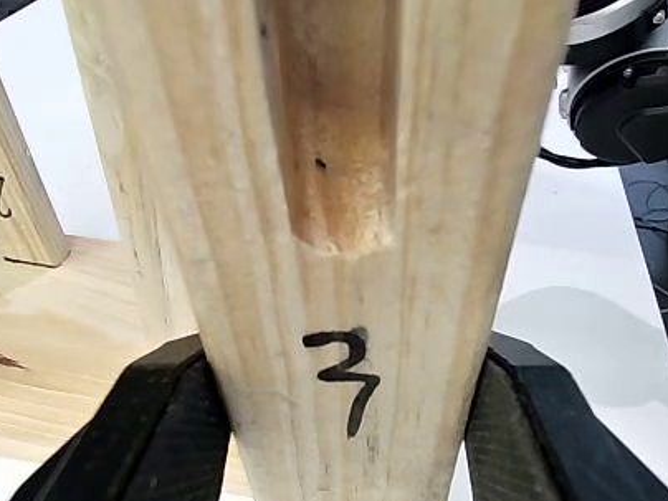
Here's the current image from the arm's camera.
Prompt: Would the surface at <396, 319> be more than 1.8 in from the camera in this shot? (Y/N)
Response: Y

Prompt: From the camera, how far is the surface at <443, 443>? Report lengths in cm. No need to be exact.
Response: 8

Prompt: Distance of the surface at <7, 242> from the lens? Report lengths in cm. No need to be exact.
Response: 31

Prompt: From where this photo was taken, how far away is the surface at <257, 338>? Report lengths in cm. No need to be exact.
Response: 7

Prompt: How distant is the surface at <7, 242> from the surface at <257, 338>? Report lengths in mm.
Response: 297

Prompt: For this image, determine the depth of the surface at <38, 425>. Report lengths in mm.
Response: 240

